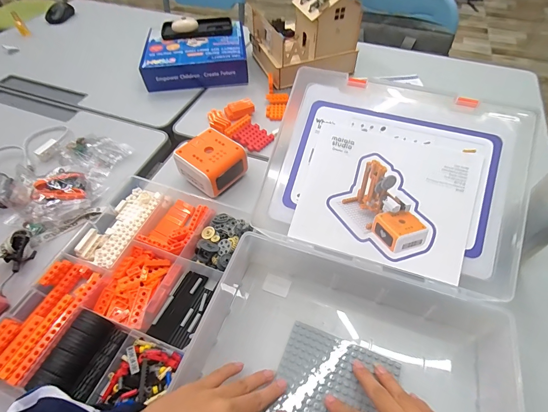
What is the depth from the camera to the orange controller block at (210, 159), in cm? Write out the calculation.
Edges: (188, 181), (237, 142)
Physical span across the line of sight ~ 10.3 cm
Span in the image = sqrt((237 - 188)**2 + (181 - 142)**2) = 63 px
Focal length ~ 310 px
Distance = focal length * physical span / span in the image = 310 * 10.3 / 63 = 50.7 cm
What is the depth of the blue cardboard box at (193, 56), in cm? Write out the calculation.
Edges: (138, 65), (246, 55)
Physical span across the line of sight ~ 25.2 cm
Span in the image = sqrt((246 - 138)**2 + (65 - 55)**2) = 108 px
Distance = focal length * physical span / span in the image = 310 * 25.2 / 108 = 72.3 cm
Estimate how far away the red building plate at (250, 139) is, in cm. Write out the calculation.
Edges: (241, 128), (266, 146)
Physical span across the line of sight ~ 5.9 cm
Span in the image = sqrt((266 - 241)**2 + (146 - 128)**2) = 31 px
Distance = focal length * physical span / span in the image = 310 * 5.9 / 31 = 59.0 cm
